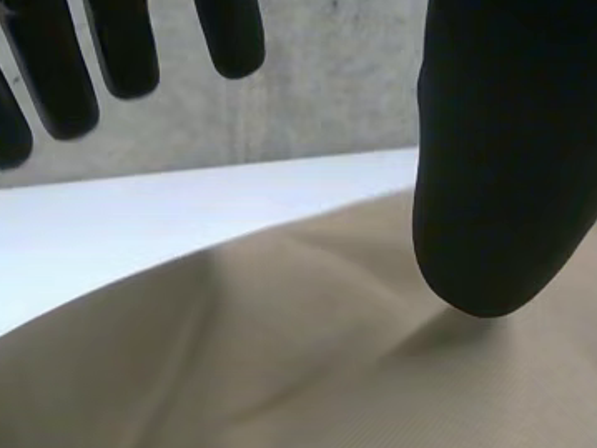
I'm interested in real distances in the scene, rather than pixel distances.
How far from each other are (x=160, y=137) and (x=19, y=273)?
248 mm

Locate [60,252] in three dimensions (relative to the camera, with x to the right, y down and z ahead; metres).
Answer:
(-0.171, 0.020, 0.453)

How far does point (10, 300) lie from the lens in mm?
382

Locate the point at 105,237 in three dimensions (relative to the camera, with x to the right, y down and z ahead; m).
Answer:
(-0.146, 0.010, 0.482)

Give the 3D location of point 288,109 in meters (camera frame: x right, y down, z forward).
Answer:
(-0.011, -0.116, 0.667)

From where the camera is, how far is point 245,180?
618mm

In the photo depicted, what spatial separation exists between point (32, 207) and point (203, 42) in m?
0.223

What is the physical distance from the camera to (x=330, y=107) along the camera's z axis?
68.3 cm

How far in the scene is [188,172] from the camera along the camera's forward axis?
0.645 meters

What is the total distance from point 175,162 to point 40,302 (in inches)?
11.26

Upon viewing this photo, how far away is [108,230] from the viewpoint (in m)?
0.493

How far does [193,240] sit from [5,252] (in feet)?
0.450

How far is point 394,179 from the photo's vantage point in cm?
63.0

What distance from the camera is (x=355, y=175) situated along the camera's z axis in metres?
0.638

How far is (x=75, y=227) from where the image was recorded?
49.9 cm

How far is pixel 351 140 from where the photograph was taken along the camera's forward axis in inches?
27.75
